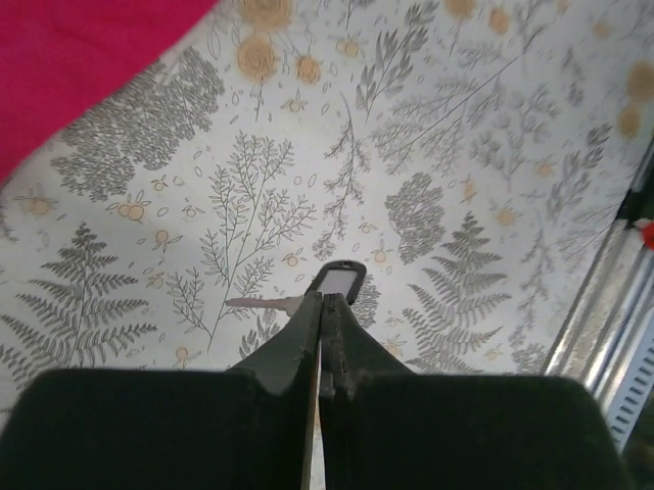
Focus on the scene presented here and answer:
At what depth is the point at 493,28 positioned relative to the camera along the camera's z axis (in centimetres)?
33.2

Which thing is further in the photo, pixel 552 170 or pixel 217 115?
pixel 552 170

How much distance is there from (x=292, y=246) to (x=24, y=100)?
195 mm

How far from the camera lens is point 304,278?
1.025ft

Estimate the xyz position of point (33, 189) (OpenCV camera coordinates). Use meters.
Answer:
(-0.199, -0.041, 0.263)

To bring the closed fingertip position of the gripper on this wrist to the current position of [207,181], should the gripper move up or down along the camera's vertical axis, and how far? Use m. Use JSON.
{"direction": "up", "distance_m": 0.069}

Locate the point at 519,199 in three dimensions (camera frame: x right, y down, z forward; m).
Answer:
(0.170, -0.046, 0.352)

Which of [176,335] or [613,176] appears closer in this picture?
[176,335]

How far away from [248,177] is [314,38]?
0.116 m

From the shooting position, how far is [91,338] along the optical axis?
279mm

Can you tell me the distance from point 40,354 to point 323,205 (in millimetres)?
227

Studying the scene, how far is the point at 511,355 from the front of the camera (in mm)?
365

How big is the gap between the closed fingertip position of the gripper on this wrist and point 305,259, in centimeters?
16.3

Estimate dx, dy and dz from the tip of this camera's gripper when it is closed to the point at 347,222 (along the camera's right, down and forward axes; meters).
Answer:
(0.018, -0.041, 0.167)

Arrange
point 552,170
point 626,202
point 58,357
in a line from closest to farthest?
point 58,357 → point 552,170 → point 626,202

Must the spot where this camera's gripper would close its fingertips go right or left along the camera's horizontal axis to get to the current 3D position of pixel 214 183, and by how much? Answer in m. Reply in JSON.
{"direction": "left", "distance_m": 0.081}

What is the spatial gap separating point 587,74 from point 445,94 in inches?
5.77

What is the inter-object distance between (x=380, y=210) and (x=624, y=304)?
0.277 m

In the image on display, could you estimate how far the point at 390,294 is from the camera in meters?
0.331

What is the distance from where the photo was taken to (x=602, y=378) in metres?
0.393

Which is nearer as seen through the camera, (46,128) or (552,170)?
(46,128)

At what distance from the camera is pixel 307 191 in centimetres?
30.7

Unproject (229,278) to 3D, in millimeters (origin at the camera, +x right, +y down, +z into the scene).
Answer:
(-75, 21, 299)

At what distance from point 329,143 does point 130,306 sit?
19.1 centimetres

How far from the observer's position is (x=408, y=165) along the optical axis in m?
0.325

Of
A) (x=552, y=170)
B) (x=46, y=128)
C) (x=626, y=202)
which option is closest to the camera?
(x=46, y=128)

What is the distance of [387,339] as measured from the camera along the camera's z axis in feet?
1.094
